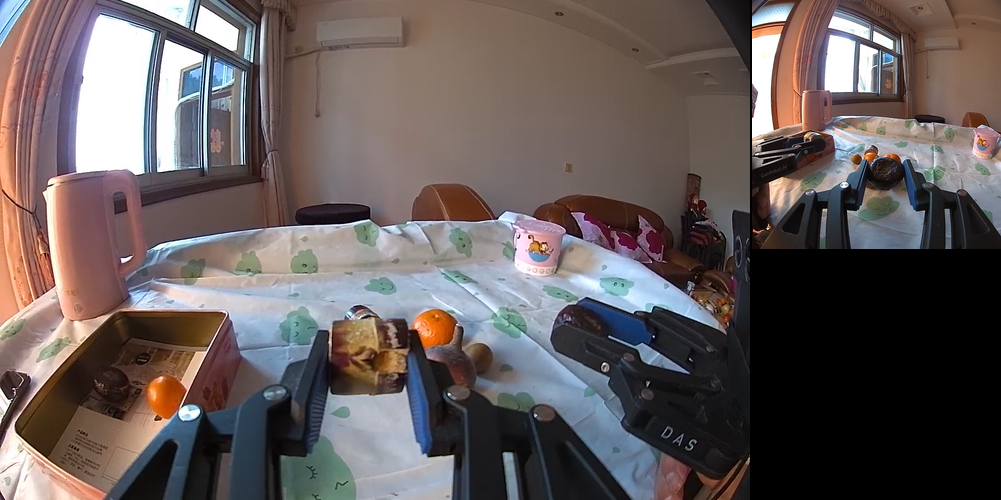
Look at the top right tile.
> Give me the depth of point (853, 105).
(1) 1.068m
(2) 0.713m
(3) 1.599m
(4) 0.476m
(3)
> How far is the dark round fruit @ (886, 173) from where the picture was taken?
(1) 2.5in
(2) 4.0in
(2)
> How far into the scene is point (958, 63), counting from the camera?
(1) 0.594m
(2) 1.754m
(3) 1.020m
(2)
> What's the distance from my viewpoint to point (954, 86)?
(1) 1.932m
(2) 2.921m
(1)
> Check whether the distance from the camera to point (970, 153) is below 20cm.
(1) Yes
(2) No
(2)
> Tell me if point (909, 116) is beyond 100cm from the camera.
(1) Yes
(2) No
(1)
